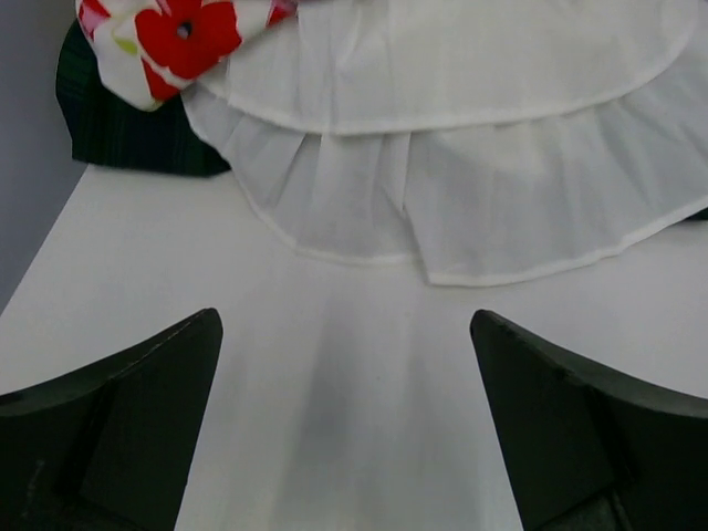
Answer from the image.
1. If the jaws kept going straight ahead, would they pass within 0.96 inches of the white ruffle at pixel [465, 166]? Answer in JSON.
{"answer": false}
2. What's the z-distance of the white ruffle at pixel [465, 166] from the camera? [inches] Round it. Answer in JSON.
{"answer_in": 9}
